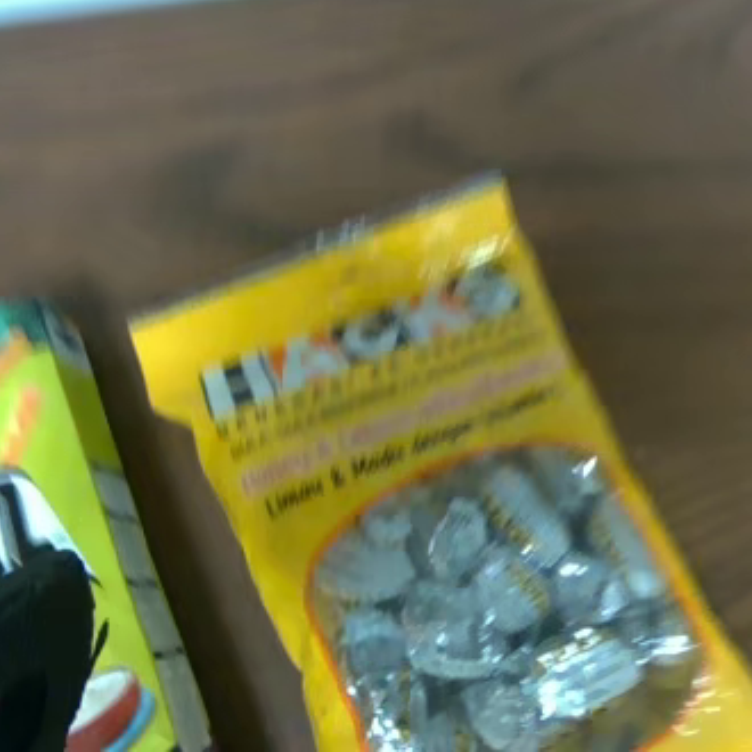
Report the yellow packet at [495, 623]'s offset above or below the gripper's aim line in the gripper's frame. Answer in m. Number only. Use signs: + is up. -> -0.064
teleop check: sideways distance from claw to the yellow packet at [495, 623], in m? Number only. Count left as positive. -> -0.013
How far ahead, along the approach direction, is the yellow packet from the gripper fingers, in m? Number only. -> 0.061
